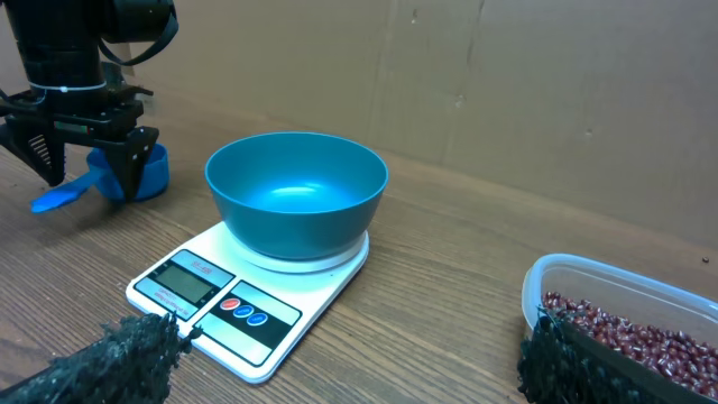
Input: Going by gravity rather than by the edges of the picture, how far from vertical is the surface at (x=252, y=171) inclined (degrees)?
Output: 17°
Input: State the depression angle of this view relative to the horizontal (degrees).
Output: 30°
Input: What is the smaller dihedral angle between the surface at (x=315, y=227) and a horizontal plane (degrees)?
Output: 80°
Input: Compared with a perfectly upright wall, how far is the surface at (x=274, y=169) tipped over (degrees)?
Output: 17°
